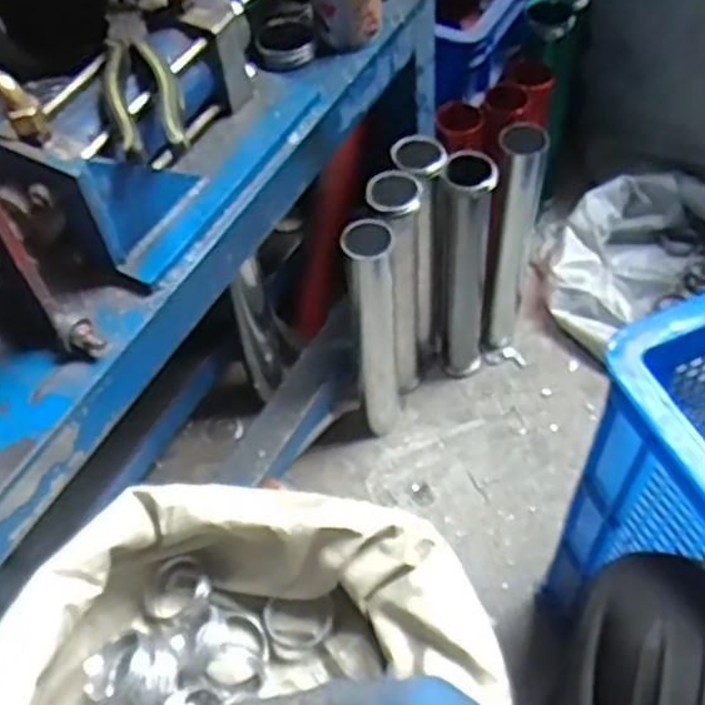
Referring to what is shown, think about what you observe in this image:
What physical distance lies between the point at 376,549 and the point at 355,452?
477mm

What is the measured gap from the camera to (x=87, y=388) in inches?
23.20

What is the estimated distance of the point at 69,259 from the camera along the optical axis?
2.082 ft

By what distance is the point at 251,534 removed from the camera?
24.70 inches

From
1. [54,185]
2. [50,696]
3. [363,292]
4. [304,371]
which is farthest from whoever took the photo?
[304,371]

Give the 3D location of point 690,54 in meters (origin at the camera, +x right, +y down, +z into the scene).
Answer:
(0.446, -0.393, 1.115)

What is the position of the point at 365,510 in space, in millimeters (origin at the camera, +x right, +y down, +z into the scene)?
(10, 121, 634)

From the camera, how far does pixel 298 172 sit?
0.750 m

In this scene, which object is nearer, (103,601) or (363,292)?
(103,601)

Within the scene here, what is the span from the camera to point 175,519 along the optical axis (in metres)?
0.629

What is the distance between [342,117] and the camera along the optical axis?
0.788m

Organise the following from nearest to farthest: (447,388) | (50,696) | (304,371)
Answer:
(50,696) < (304,371) < (447,388)

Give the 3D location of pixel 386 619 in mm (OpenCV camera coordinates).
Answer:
(25, 201, 619)

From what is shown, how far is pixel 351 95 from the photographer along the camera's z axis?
78.3cm

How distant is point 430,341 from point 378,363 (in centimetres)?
15.4

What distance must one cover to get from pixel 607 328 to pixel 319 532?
0.654 meters

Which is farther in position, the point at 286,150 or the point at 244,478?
the point at 244,478

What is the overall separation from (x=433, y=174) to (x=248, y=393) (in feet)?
1.372

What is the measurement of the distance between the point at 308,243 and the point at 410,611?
0.619 metres

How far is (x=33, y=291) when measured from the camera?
22.21 inches

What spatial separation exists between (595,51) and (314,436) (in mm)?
674

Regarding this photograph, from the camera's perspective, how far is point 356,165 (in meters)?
1.028

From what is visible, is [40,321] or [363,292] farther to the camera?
[363,292]
